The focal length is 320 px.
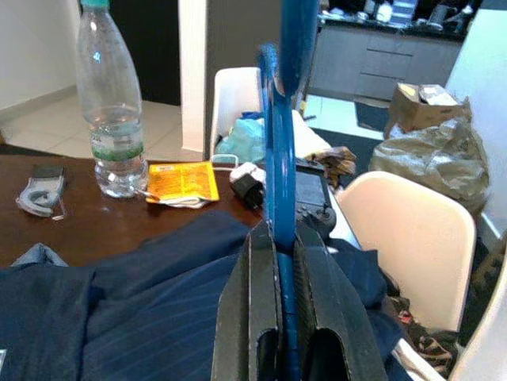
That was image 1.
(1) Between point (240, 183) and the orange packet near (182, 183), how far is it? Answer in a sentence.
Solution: As the crow flies, the orange packet near (182, 183) to point (240, 183) is 106 millimeters.
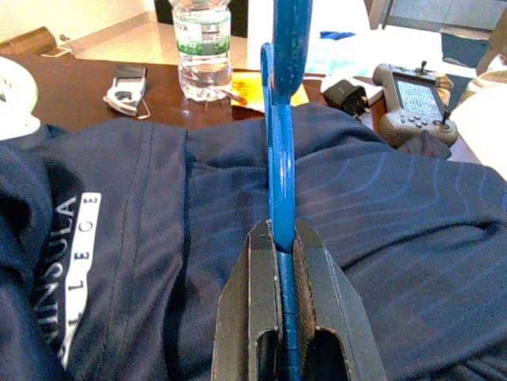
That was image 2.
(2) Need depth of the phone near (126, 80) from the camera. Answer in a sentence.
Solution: The distance between the camera and the phone near (126, 80) comes out to 478 millimeters.
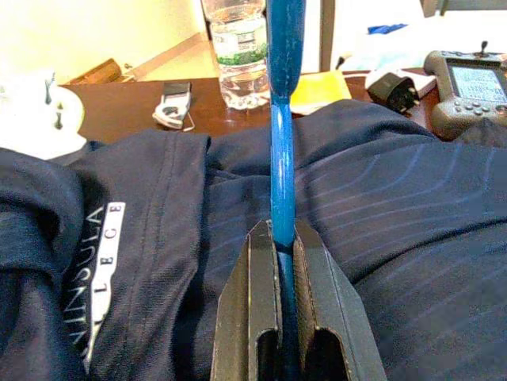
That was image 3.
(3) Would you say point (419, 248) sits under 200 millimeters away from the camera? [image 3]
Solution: yes
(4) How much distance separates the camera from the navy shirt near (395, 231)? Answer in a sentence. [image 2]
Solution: The navy shirt near (395, 231) appears at a camera distance of 189 millimeters.
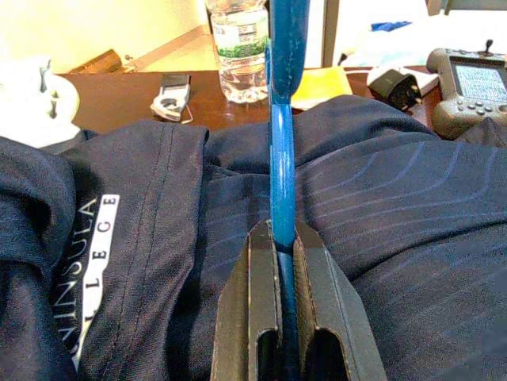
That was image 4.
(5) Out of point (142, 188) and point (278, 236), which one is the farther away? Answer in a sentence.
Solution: Measured from the camera, the farther of point (142, 188) and point (278, 236) is point (142, 188).
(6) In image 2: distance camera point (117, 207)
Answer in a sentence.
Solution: From the lens, point (117, 207) is about 181 millimeters away.
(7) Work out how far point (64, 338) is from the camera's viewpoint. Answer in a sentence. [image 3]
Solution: The estimated depth of point (64, 338) from the camera is 139 millimeters.
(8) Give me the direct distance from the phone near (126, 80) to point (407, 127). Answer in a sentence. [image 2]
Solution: From the phone near (126, 80) to point (407, 127) it is 396 millimeters.
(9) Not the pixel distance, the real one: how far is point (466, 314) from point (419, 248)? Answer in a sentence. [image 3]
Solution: The vector from point (466, 314) to point (419, 248) has a length of 33 millimeters.
